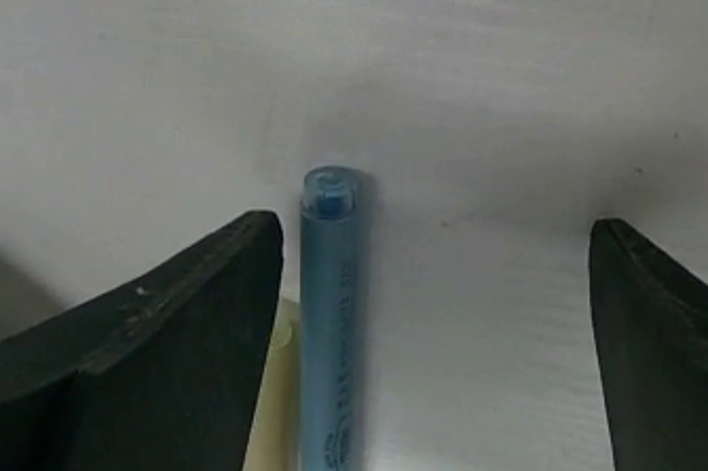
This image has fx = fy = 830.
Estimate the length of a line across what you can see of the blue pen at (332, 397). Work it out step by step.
Real size ≈ 1.1 cm
Endpoints: (301, 397), (356, 397)
Apparent size = 356 - 301 = 55 px
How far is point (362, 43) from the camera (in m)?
0.140
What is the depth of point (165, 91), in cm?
15.0
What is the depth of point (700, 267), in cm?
14.8
